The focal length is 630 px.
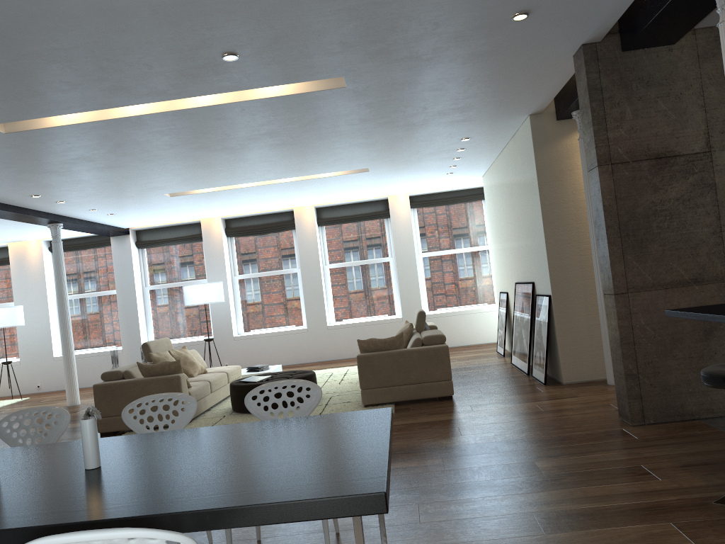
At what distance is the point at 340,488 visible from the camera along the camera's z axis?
70.4 inches

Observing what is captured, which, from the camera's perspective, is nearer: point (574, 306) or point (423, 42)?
point (423, 42)

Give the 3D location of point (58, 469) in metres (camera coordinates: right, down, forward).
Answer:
(-1.17, 0.76, 2.43)

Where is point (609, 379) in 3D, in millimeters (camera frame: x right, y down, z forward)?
(2579, 1118, 6543)

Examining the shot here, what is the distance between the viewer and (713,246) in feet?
15.8

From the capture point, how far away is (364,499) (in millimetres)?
1713

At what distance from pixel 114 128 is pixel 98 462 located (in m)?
4.07

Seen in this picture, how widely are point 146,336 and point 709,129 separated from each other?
10696 millimetres

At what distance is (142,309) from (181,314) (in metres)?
0.77

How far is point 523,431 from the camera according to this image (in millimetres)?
5059

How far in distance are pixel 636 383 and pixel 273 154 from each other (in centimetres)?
468

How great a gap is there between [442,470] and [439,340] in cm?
274

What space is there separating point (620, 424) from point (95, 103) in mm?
4857

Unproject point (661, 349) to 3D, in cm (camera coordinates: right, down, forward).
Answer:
(230, 60, 483)

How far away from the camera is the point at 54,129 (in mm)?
5528

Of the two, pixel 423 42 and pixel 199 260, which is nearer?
pixel 423 42

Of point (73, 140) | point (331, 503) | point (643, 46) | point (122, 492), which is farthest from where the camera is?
point (73, 140)

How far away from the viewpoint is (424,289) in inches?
484

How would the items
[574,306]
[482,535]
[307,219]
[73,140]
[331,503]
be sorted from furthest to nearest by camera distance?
[307,219]
[574,306]
[73,140]
[482,535]
[331,503]

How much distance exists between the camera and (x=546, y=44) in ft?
15.8

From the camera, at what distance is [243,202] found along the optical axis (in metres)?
10.7

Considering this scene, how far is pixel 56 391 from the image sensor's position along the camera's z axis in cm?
1237

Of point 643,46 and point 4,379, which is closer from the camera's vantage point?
point 643,46
